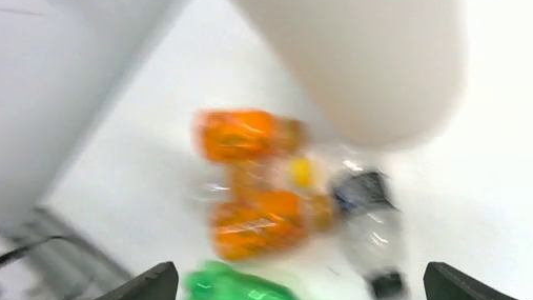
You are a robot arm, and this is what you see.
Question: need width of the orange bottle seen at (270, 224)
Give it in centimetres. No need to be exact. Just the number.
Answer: 6

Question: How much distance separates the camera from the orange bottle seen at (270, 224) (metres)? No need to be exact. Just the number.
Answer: 0.39

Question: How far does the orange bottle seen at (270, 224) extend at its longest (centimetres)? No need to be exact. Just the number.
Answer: 12

